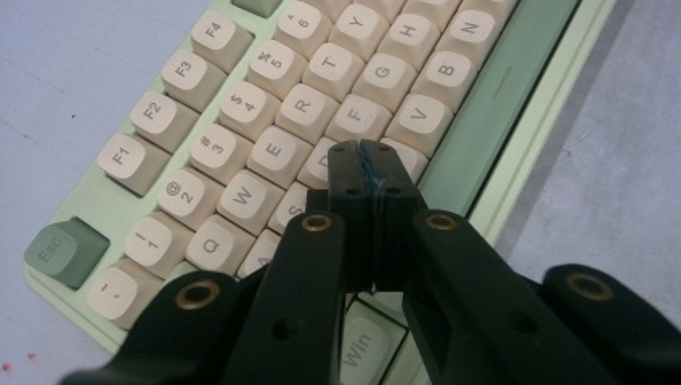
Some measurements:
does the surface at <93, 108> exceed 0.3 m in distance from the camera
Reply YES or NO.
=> NO
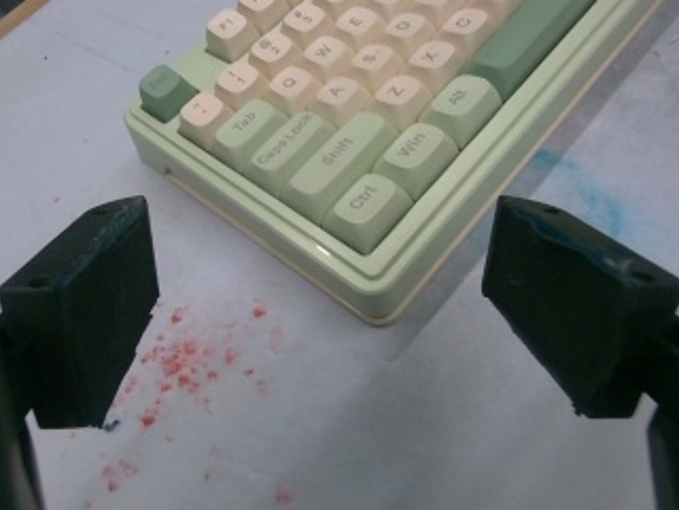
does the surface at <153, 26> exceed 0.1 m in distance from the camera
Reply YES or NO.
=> YES
